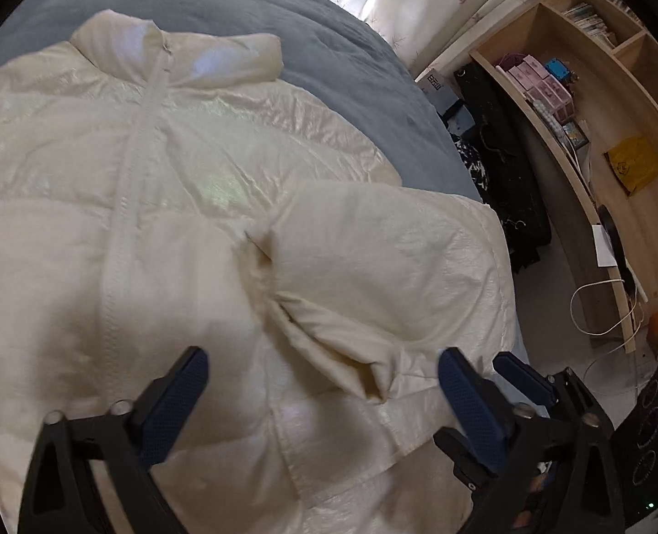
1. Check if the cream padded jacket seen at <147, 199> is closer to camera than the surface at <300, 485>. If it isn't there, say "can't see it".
No.
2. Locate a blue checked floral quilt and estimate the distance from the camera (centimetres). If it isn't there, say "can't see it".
can't see it
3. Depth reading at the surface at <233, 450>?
11.4 cm.
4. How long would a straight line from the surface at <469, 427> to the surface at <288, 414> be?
9.9 cm.
